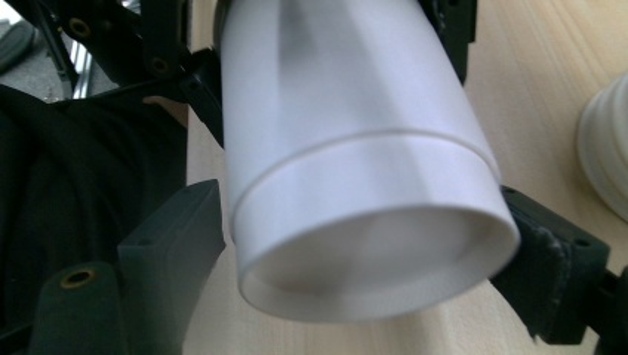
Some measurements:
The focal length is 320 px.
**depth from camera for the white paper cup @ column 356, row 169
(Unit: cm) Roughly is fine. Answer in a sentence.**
The white paper cup @ column 356, row 169 lies at roughly 5 centimetres from the camera.

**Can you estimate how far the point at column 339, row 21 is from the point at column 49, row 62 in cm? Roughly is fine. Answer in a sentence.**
The direct distance between the point at column 49, row 62 and the point at column 339, row 21 works out to 119 centimetres.

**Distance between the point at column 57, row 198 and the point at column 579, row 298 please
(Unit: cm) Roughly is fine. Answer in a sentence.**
From the point at column 57, row 198 to the point at column 579, row 298 it is 26 centimetres.

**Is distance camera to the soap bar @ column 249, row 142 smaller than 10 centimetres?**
The camera can't see the soap bar from here.

